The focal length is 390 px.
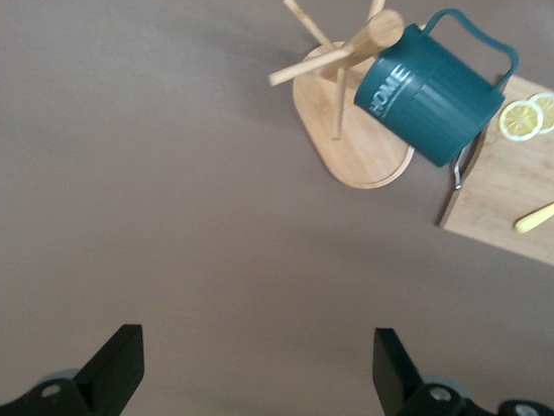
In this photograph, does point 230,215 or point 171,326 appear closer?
point 230,215

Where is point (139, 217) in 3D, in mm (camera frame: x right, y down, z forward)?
(-208, 14, 596)

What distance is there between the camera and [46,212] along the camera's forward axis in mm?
591

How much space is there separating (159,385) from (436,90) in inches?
24.60

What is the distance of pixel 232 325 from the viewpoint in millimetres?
641

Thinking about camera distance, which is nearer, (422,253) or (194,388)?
(422,253)

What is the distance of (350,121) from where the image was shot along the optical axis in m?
0.557

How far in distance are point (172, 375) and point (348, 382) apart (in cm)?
30.0

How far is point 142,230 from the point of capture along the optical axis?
601mm

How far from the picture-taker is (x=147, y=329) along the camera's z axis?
0.641 meters

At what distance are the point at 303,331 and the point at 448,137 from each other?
1.427ft

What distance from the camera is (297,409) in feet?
2.235

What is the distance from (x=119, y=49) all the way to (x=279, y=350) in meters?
0.520

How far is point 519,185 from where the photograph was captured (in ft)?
1.893

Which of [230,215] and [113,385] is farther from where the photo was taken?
[230,215]

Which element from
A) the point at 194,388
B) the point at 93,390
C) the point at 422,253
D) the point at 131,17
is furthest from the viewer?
the point at 194,388

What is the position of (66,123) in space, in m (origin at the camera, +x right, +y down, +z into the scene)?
(-0.303, -0.121, 0.561)

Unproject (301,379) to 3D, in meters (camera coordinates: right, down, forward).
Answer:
(0.041, 0.291, 0.667)

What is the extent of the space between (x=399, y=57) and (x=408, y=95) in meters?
0.030

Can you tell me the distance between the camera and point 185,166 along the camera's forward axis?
0.579 meters

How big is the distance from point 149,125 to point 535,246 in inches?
24.23

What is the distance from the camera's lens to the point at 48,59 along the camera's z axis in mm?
540

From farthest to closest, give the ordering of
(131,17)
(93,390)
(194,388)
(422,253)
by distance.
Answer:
1. (194,388)
2. (422,253)
3. (131,17)
4. (93,390)
